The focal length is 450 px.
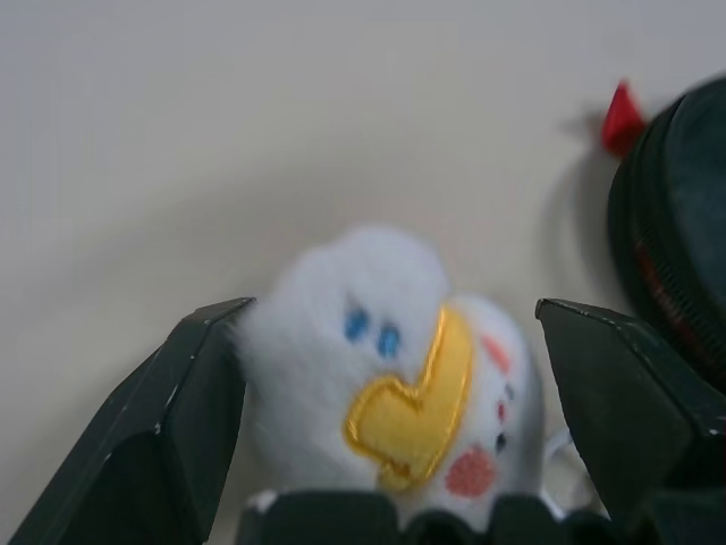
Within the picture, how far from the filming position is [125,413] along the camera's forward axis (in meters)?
0.06

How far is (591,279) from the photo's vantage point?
0.470ft

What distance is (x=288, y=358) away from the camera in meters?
0.08

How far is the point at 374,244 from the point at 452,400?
3.5 cm

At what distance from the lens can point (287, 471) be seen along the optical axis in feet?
0.26

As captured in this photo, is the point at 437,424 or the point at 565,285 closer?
the point at 437,424

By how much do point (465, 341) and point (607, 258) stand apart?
0.09 meters

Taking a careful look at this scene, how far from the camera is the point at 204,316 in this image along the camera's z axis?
0.08m

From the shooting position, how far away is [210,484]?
6.9 cm

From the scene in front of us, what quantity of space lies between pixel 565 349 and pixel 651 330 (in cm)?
2.3

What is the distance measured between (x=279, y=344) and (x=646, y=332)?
0.202ft

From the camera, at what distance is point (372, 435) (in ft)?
0.25

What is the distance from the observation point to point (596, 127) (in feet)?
0.58

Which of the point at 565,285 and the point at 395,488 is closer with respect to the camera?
the point at 395,488

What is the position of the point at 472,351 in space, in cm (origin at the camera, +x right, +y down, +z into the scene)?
(2.1, 1.4, 8.6)

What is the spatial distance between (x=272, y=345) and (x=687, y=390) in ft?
0.21

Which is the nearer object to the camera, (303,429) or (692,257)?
(303,429)

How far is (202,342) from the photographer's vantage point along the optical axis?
71 mm

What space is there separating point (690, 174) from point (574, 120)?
0.171ft

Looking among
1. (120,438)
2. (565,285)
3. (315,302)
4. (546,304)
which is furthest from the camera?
(565,285)

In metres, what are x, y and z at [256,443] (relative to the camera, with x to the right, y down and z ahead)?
(-0.020, 0.031, 0.083)

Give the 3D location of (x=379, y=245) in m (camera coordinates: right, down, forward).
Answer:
(0.003, -0.006, 0.094)

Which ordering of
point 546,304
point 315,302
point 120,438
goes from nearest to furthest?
1. point 120,438
2. point 315,302
3. point 546,304
